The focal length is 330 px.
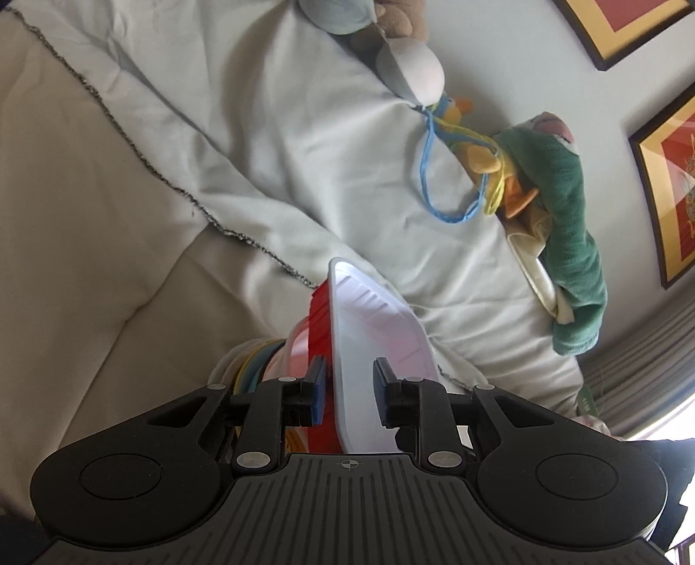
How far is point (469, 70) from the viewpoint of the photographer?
1.816 ft

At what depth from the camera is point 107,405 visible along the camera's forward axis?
20.3 cm

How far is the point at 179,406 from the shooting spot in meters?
0.079

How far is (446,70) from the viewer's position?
556mm

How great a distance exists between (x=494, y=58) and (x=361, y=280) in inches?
26.45

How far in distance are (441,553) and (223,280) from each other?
37.7 centimetres

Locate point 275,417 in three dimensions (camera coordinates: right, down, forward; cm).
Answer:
(-1.9, 3.3, 7.9)

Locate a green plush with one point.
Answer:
(560, 209)

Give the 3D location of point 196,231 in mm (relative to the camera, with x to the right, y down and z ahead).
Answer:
(-195, -77, 384)

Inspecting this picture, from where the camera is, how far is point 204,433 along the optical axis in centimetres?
6.9

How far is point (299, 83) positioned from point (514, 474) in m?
0.505

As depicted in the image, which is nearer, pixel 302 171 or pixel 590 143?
pixel 302 171

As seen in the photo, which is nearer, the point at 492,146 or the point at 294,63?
the point at 294,63

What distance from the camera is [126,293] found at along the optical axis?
0.270 meters

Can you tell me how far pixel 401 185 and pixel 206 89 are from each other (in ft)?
1.219

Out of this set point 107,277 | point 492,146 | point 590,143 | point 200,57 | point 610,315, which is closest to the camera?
point 107,277

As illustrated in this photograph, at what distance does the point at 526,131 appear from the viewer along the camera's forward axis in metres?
0.512

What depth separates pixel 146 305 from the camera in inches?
11.38
